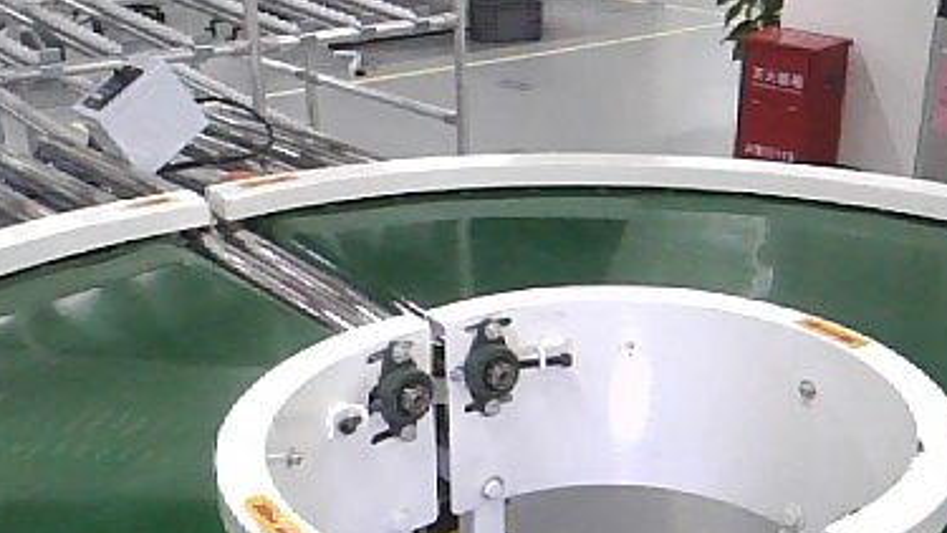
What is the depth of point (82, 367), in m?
1.262
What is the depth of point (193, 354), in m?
1.282
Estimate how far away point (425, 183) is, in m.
1.775
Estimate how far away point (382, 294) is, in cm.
145.1
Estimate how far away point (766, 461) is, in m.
1.322
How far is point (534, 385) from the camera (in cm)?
135.1
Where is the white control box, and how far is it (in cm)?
(145, 117), 202.3 cm
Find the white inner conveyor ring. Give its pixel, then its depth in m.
(551, 476), 1.402 m
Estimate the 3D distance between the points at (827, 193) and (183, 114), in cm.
105.6
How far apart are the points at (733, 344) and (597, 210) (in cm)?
56.8
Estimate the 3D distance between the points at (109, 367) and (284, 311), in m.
0.222
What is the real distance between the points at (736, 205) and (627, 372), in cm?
50.1
